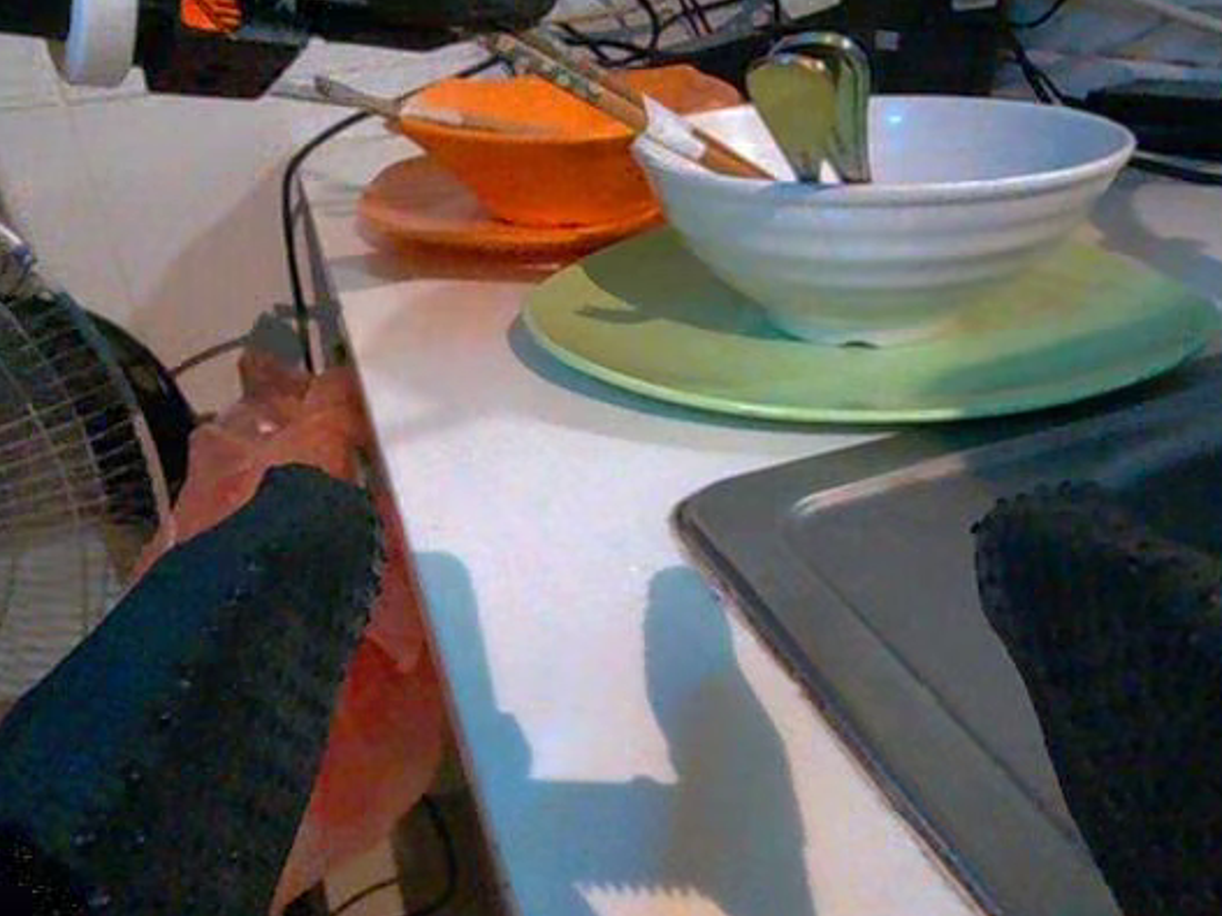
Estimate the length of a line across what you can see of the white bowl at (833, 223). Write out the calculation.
Actual size ≈ 12.2 cm
Edge pixels: (681, 233), (1090, 207)
Apparent size = sqrt((1090 - 681)^2 + (233 - 207)^2) = 410 px
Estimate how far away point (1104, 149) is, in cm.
29.5
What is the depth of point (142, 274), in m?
0.75
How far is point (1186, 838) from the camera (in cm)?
7.1
